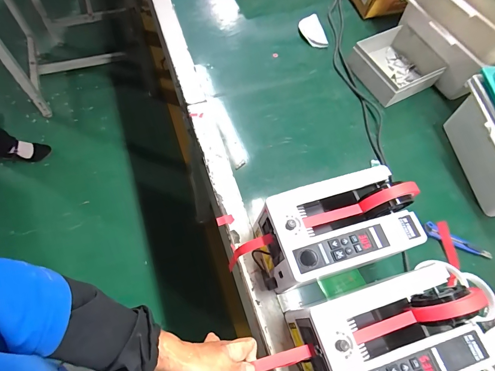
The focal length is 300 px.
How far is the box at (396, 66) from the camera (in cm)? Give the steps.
Opposite edges: (370, 36), (419, 92)
Actual size ≈ 18.2 cm
Apparent size = √((419 - 370)² + (92 - 36)²) = 74 px
Distance = focal length · actual size / apparent size = 300 · 18.2 / 74 = 73.8 cm
